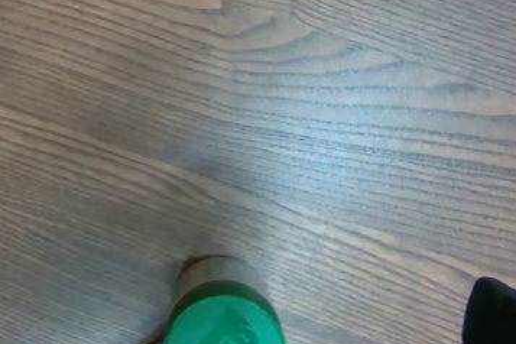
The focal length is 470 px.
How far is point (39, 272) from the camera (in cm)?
33.0
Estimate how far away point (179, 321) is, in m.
0.24
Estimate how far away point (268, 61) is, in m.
0.33
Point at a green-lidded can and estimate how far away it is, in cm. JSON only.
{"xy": [223, 338], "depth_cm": 24.3}
